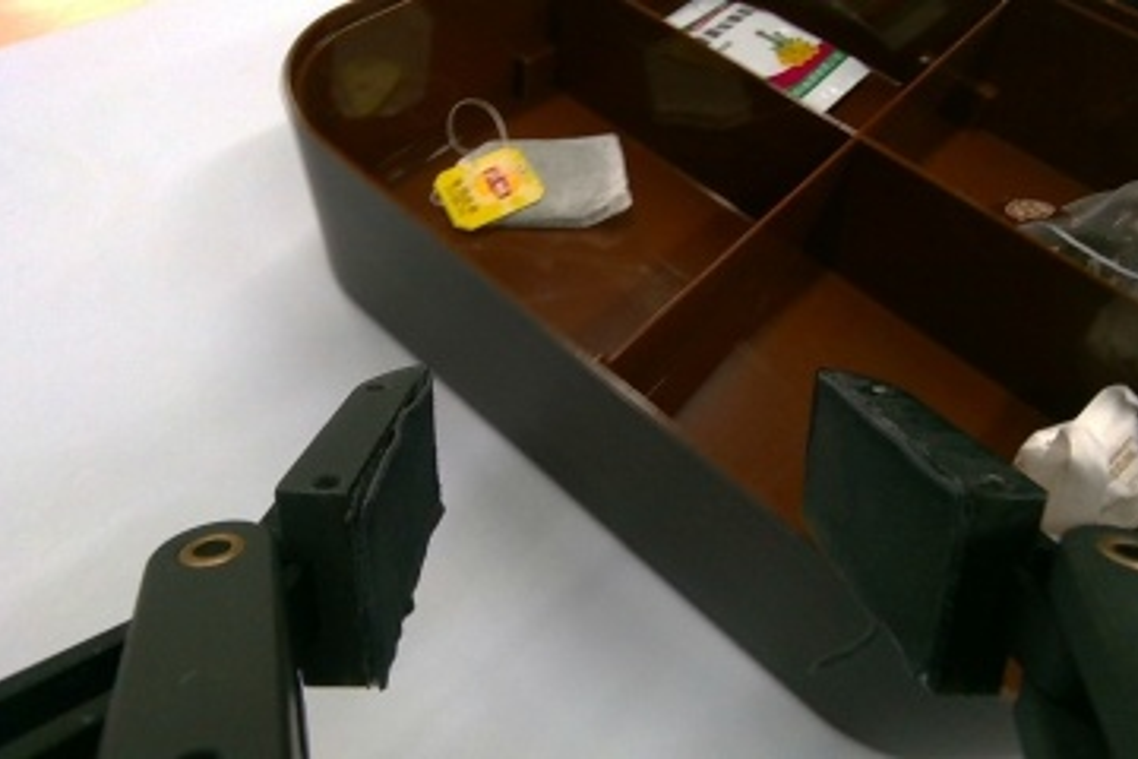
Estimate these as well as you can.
Operator: With image x growing to the right, if the target is the small white paper sachet seen at (1082, 456) and the gripper is at the yellow tag seen at (491, 185), is the error (target x minus gripper x) negative or positive?
A. negative B. positive
Robot: B
Operator: Which way should the camera pan to push the brown four-part tray seen at (817, 248) out of the frame as quickly as possible: right or left?
A. left B. right
Robot: A
Operator: A robot computes the horizontal offset from the yellow tag seen at (491, 185) to the small white paper sachet seen at (1082, 456) in image pixels, with x increasing rightward. Is that offset negative or positive?
A. negative B. positive
Robot: B
Operator: Suppose a camera move to centre the brown four-part tray seen at (817, 248) is too large. Which side of centre will the brown four-part tray seen at (817, 248) end up on, left or right?
A. left B. right
Robot: A
